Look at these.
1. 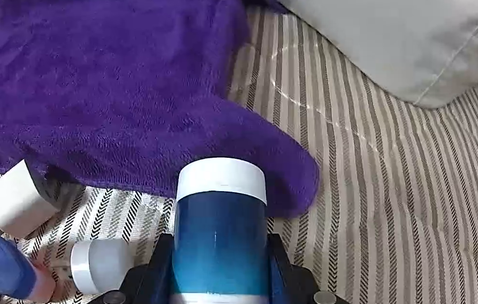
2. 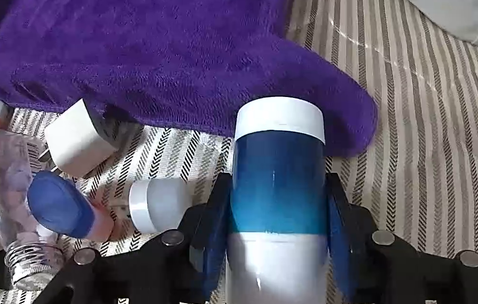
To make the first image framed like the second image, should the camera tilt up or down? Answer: down
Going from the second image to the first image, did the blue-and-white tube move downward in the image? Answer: yes
